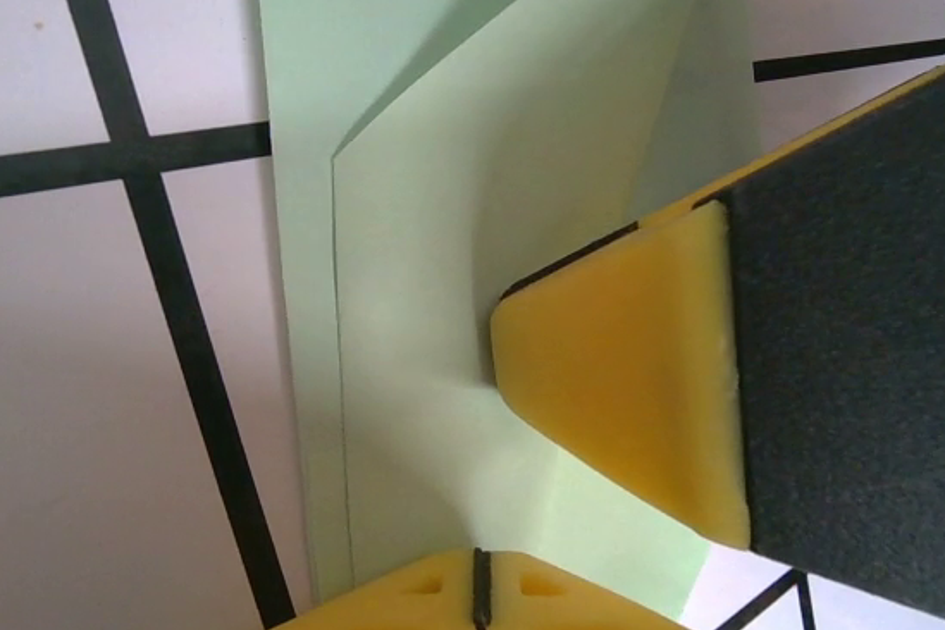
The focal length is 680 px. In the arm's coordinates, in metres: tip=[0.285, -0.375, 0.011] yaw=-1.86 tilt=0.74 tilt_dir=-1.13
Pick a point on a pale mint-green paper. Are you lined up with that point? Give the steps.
Pale mint-green paper: at (493, 92)
Going straight down, the gripper lands at: (468, 578)
Error right in the image ≈ 0.002 m
Error up in the image ≈ 0.070 m
Image right, in the arm's axes = (cos(yaw), sin(yaw)) = (cos(-1.86), sin(-1.86)) = (-0.285, -0.958)
Image up, in the arm's axes = (-sin(yaw), cos(yaw)) = (0.958, -0.285)
Move = error right × image right + error up × image up = 0.002 × (-0.285, -0.958) + 0.070 × (0.958, -0.285) = (0.066, -0.022) m
Target = tip + move = (0.285, -0.375) + (0.066, -0.022) = (0.351, -0.397) m
Length of the move = √(0.066² + (-0.022)²) = 0.070 m
Lined up (within 0.02 m)? 0.070 ≥ 0.02, so no
